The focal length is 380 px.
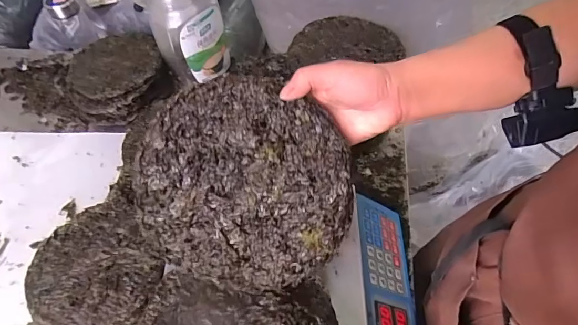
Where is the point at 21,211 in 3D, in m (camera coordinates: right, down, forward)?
(-0.491, 0.090, 0.706)

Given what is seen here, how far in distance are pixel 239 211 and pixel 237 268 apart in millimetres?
57

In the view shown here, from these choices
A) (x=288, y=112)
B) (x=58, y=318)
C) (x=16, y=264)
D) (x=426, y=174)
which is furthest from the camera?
(x=426, y=174)

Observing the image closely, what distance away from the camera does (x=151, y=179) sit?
13.78 inches

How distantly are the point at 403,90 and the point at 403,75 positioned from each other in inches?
0.50

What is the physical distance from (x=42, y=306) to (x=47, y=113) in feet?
1.64

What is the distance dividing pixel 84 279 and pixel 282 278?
0.34m

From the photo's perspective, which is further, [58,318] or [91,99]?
[91,99]

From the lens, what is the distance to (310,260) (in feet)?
1.20

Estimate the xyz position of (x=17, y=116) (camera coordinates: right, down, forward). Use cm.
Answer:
(-59.9, -10.0, 85.4)

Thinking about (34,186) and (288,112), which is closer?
(288,112)

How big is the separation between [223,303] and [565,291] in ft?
0.92

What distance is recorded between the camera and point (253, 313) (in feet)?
1.20

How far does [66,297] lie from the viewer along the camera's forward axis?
525mm

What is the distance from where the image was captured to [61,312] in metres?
0.51

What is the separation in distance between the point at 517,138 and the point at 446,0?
0.57m

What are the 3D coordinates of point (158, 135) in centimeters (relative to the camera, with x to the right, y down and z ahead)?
(-11.6, -2.4, 34.2)

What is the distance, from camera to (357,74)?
0.33 meters

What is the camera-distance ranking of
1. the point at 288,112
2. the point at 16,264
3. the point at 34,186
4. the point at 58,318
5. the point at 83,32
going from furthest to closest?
the point at 83,32 > the point at 34,186 > the point at 16,264 > the point at 58,318 > the point at 288,112

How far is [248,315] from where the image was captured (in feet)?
1.20

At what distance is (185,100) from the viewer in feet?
1.11

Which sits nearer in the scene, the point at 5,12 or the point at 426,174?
the point at 5,12

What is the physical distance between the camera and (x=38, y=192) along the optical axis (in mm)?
731
